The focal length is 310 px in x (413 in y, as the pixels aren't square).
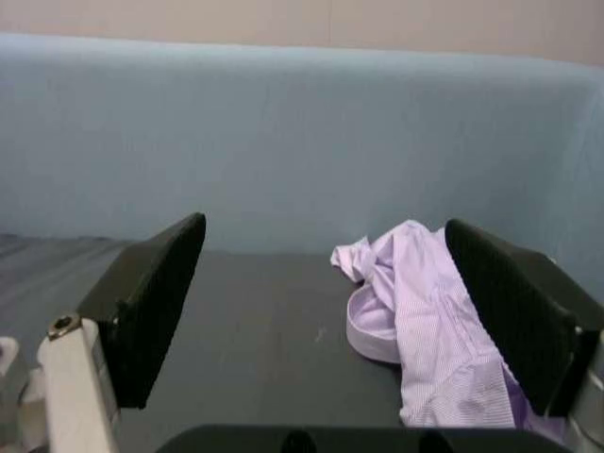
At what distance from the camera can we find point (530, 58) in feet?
2.153

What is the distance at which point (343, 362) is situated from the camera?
1.460 feet

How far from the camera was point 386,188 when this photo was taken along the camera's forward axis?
0.725 meters

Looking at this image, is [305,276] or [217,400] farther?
[305,276]

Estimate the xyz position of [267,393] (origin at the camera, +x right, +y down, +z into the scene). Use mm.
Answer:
(-42, 163, 405)

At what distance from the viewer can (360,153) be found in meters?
0.694

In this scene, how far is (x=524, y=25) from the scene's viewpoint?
2.173 ft

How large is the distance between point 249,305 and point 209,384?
0.142 metres

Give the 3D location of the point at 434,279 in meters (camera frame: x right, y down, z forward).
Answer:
(0.205, 0.058, 0.462)

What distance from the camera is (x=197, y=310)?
0.526 meters

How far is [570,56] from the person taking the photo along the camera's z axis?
676 mm

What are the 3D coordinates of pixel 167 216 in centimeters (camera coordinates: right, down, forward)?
(-31.9, -2.2, 74.0)

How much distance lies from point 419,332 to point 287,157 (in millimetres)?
411

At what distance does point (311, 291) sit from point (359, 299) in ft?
0.334

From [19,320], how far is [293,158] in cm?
53.4

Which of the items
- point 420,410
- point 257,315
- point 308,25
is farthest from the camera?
point 308,25

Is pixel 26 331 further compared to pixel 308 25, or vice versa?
pixel 308 25

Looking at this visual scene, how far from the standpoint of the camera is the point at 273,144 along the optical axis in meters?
0.684

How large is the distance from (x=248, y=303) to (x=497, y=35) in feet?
2.250

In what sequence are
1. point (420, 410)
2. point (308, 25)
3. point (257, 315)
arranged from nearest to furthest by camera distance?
point (420, 410), point (257, 315), point (308, 25)

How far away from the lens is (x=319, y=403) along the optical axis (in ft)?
1.303

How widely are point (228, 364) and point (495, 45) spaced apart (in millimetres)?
740

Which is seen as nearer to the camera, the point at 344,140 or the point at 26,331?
the point at 26,331
